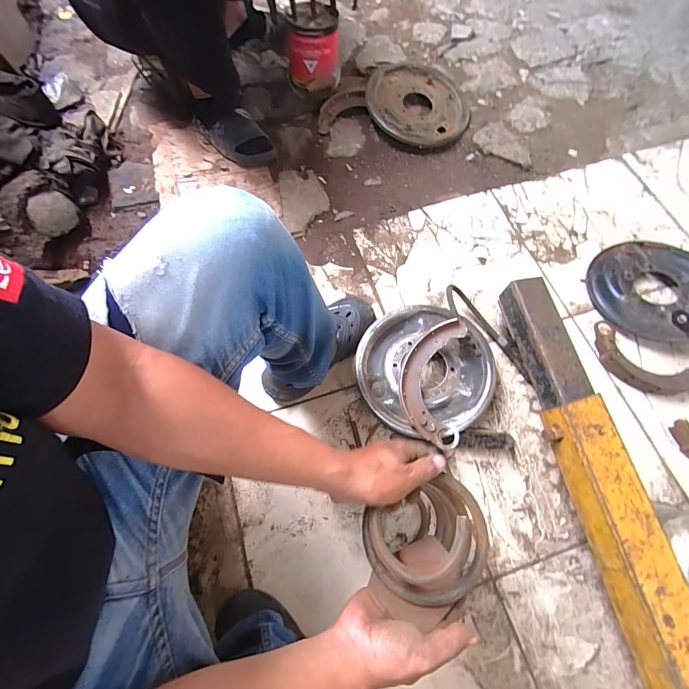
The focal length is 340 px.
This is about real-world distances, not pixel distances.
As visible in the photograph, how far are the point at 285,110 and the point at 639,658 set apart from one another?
1.364 metres

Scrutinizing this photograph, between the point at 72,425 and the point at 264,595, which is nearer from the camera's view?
the point at 72,425

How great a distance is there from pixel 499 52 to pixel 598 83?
1.041ft

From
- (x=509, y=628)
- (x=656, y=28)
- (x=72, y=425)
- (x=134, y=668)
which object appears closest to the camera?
(x=72, y=425)

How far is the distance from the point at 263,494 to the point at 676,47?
169.5 cm

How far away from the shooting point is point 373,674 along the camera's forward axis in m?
0.297

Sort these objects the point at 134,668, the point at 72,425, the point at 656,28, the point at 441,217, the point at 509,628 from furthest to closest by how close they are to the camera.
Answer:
1. the point at 656,28
2. the point at 441,217
3. the point at 509,628
4. the point at 134,668
5. the point at 72,425

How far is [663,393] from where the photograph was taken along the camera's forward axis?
0.677 meters

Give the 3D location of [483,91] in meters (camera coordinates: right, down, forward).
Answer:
(0.425, -0.772, 1.038)

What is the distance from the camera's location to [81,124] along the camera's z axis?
84.6 centimetres

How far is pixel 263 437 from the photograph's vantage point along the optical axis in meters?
0.303

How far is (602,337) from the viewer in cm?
72.7

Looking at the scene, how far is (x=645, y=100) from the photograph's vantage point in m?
1.000

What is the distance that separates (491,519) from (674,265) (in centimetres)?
68.5

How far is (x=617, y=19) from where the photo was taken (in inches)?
43.18

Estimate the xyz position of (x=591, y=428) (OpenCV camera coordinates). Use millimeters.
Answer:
(376, 127, 516)

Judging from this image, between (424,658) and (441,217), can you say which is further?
(441,217)

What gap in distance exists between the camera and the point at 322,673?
0.945ft

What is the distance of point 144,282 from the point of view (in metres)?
0.279

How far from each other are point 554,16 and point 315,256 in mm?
1195

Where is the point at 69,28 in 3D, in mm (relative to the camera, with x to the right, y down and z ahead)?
(-896, -1028, 1107)

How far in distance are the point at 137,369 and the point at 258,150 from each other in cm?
82.8

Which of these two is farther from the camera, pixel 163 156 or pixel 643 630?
pixel 163 156
